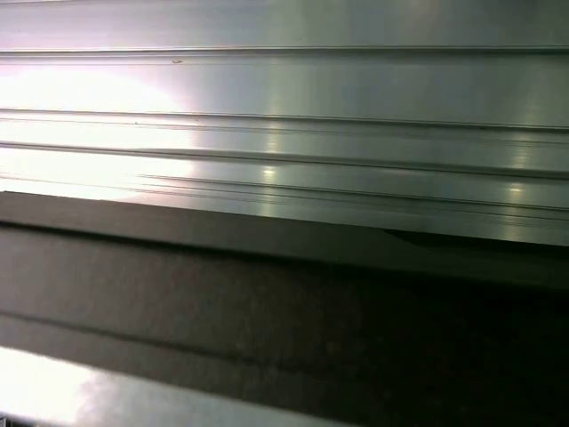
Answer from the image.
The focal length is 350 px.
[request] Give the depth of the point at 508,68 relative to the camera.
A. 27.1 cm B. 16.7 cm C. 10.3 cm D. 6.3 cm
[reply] B
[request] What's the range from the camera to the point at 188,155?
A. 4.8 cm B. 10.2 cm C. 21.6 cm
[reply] C
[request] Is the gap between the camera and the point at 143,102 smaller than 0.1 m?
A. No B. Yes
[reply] A
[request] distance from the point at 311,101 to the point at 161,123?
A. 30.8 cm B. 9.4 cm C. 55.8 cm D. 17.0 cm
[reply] B
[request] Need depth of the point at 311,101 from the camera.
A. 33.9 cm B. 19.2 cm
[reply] B
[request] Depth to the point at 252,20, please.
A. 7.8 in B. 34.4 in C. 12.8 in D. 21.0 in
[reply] A
